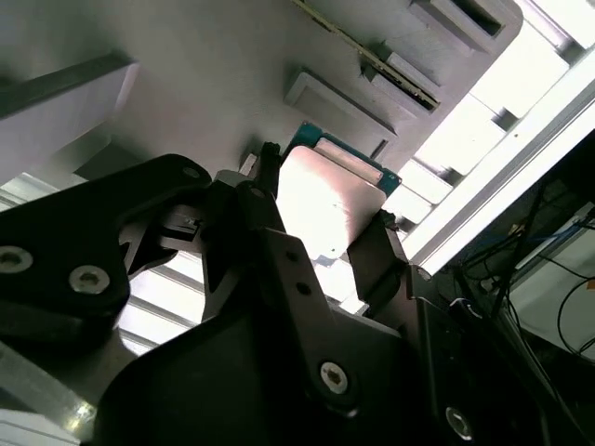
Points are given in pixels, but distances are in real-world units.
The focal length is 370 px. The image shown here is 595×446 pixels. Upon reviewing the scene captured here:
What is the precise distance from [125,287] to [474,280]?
4.352 feet

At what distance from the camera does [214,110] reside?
0.188 metres

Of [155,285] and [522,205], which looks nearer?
[155,285]

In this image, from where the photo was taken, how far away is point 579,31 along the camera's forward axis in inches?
6.70

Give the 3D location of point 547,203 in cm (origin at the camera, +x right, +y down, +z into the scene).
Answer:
(76.2, -5.5, 110.8)

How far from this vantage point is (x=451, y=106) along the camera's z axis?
0.601ft

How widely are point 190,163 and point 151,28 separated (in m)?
0.099

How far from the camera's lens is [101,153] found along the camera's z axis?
191mm

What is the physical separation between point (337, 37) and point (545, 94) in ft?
0.365

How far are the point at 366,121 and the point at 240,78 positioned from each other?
0.065 metres

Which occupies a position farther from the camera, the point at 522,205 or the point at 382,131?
the point at 522,205

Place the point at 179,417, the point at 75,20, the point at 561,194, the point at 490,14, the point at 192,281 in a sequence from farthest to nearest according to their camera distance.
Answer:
the point at 561,194, the point at 192,281, the point at 75,20, the point at 490,14, the point at 179,417

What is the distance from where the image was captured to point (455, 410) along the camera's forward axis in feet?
0.222

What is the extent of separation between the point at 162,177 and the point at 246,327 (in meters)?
0.049

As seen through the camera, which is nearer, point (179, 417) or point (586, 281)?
point (179, 417)

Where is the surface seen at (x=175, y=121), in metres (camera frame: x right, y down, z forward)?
(-0.063, -0.052, 0.191)

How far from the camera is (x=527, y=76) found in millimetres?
181

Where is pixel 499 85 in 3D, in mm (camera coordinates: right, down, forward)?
(102, -69, 184)

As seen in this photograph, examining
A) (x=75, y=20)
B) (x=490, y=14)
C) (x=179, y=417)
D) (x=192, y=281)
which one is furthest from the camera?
(x=192, y=281)

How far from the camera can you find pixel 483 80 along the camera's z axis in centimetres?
18.3

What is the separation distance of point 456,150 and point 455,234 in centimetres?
5.7

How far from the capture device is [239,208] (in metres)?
0.102

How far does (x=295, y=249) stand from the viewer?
0.294ft
